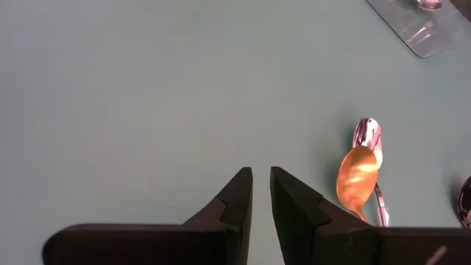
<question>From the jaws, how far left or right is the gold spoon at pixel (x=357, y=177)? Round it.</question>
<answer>8 cm right.</answer>
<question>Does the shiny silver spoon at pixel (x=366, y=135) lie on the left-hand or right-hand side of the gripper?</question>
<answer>Right.</answer>
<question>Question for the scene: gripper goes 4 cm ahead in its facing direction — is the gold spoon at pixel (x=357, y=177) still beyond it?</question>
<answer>Yes.</answer>
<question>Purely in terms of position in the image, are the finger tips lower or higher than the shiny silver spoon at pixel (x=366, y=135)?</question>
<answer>Lower.</answer>
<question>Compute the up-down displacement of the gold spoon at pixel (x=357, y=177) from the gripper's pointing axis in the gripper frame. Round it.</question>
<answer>4 cm down.</answer>
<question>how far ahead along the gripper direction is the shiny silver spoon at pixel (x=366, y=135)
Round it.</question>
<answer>10 cm.</answer>
